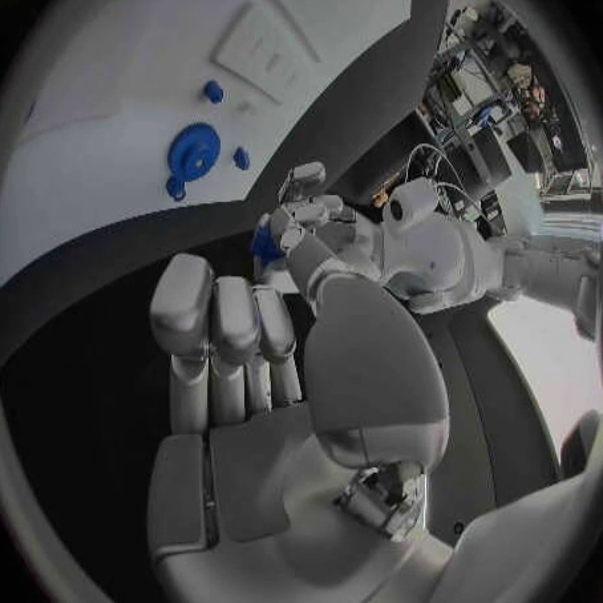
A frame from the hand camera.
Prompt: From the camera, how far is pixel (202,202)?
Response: roughly 232 mm

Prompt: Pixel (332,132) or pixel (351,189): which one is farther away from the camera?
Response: pixel (351,189)

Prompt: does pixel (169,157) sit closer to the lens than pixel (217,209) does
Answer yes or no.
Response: yes

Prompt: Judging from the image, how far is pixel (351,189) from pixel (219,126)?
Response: roughly 1183 mm

